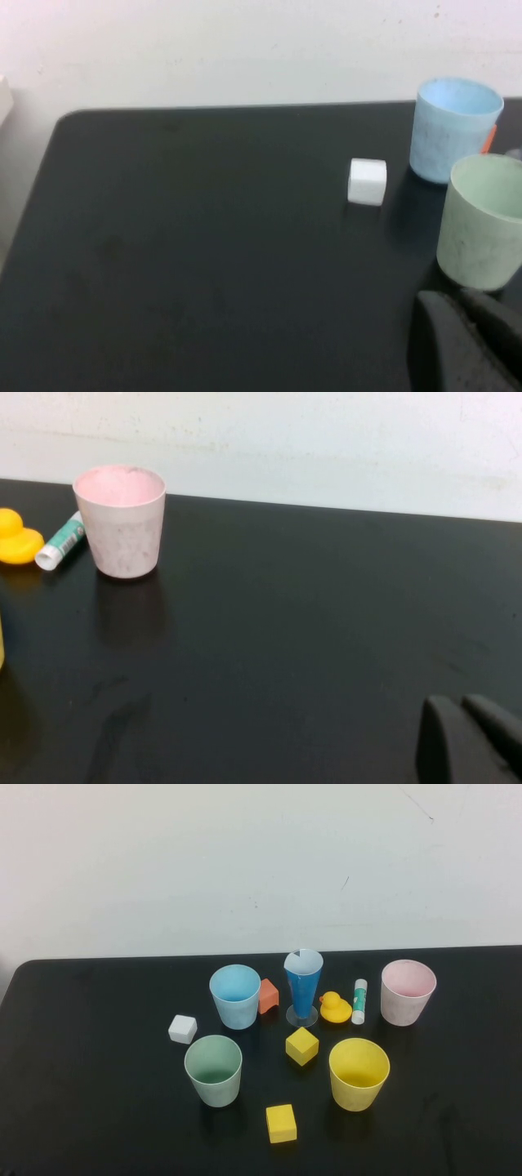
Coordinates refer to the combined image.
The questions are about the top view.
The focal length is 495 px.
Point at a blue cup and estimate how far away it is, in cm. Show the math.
Pixel: (454, 126)
Edges: (435, 184), (467, 79)
Span in pixels = √((467 − 435)² + (184 − 79)²) = 110 px
True span ≈ 10.9 cm
Depth = focal length × true span ÷ span in pixels = 495 × 10.9 ÷ 110 = 49.0 cm
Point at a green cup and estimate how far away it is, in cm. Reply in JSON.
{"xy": [483, 221], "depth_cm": 36.6}
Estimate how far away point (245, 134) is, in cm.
58.3
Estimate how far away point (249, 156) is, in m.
0.548
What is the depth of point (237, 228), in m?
0.453
